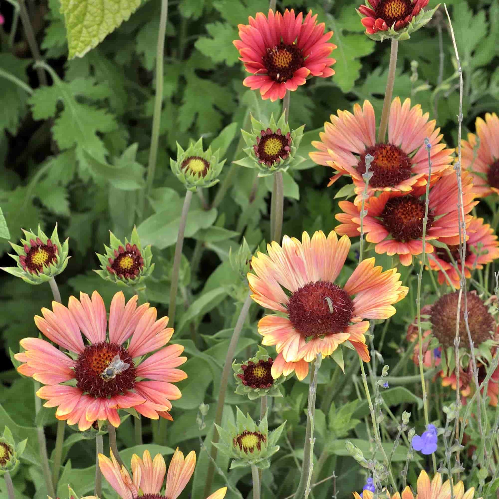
1. Tell me how far into the scene the hairy stem located at (x=388, y=91) sits, measured from the camera. Measure in inches.
18.9 inches.
2. How far off is the gaillardia flower located at (x=102, y=360) from whoever took this picture, in inches?
17.3 inches.
3. i need the depth for the green bract located at (x=249, y=441)
Measure in inches.
16.9 inches.
4. Where along the depth axis is the flower stem located at (x=42, y=445), counting from the camera, in inches?
18.7 inches.
5. the depth at the dark maroon disc florets located at (x=320, y=309), in inches?
17.4 inches.
6. How far off is the hairy stem located at (x=388, y=91) from the flower stem located at (x=42, y=445), in inches?
9.2 inches.
7. So how far is the dark maroon disc florets located at (x=320, y=309) from the green bract located at (x=249, y=441), in inches?
2.5 inches.
